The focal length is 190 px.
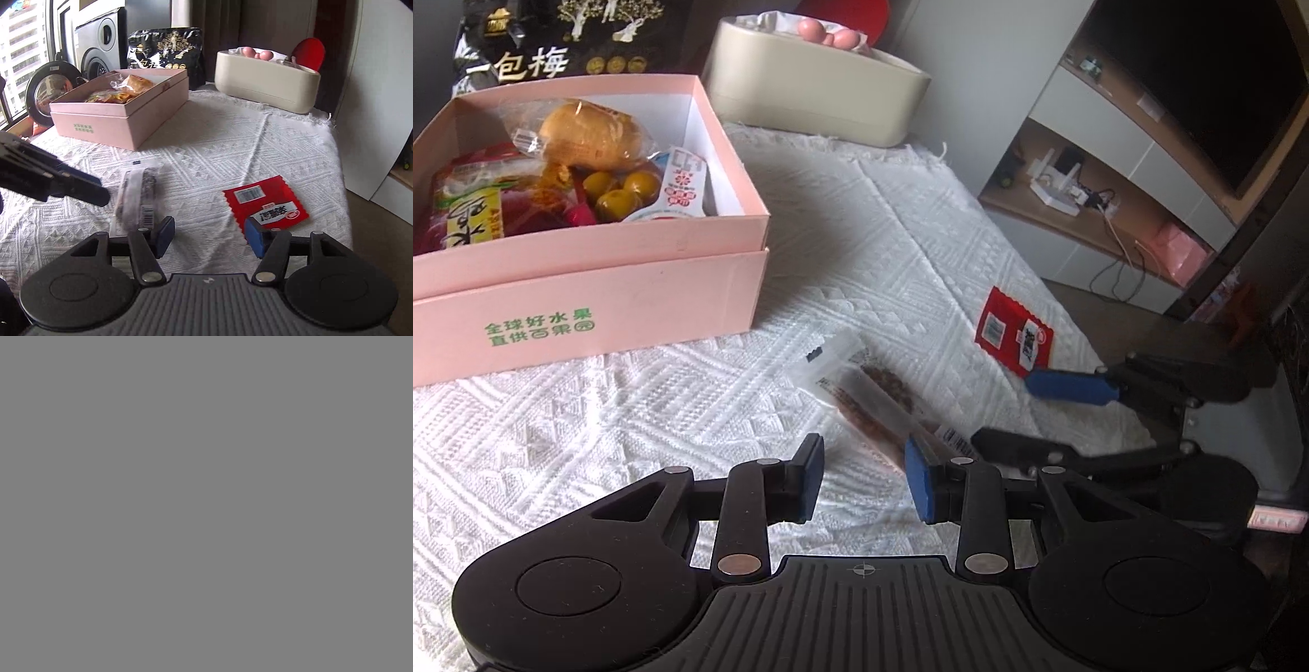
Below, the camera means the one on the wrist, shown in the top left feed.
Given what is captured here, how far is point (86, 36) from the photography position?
73.8 cm

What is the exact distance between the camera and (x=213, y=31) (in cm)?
52.3

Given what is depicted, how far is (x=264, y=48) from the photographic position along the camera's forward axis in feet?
2.152

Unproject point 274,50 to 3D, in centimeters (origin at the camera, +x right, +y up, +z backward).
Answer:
(27.3, 51.2, -64.1)

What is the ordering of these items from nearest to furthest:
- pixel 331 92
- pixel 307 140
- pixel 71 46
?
pixel 307 140 → pixel 331 92 → pixel 71 46

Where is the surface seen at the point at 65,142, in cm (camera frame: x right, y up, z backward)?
(-25.0, 5.7, -26.3)

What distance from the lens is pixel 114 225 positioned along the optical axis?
16.2 cm

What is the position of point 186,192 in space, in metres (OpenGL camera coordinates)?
(-0.023, -0.018, -0.199)

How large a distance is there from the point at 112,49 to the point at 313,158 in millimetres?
975

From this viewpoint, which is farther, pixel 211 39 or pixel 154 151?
pixel 211 39

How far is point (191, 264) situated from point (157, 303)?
0.104 meters

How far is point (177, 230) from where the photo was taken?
165 mm

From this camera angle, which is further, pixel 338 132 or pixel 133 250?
pixel 338 132

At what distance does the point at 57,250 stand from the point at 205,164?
7.63 inches

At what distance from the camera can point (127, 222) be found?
16.6cm

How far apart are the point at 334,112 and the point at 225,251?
3.146ft

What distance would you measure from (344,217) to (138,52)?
1.934 ft

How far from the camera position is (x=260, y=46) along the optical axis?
658 mm

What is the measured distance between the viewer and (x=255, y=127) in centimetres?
31.1

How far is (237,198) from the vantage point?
193 mm

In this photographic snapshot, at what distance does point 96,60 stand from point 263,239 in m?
1.235

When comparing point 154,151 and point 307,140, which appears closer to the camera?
point 154,151

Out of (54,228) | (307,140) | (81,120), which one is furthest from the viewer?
(307,140)
